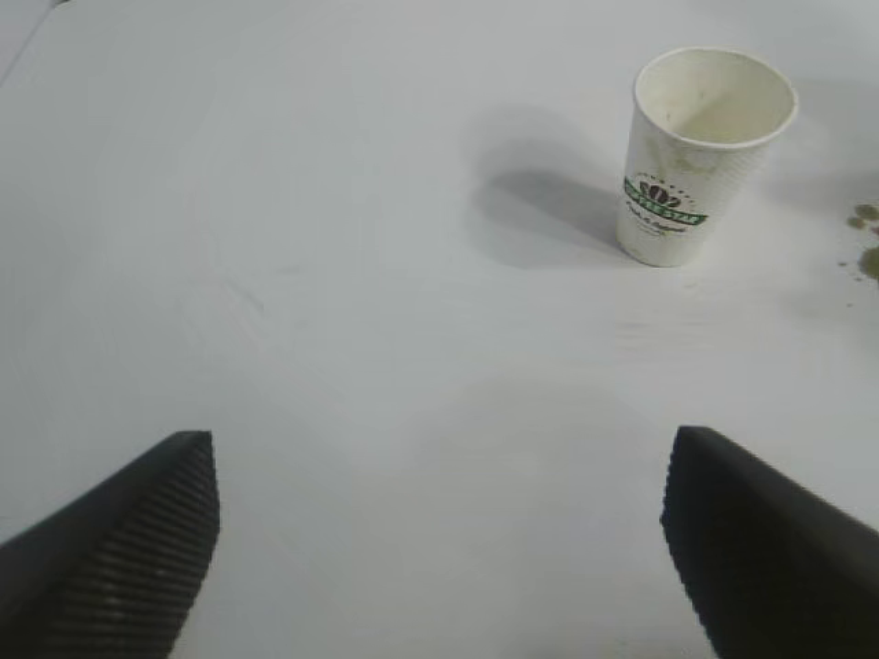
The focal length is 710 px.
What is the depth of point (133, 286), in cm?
45.5
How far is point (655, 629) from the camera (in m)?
0.330
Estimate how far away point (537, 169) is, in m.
0.520
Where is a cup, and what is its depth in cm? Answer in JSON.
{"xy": [694, 157], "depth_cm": 37.1}
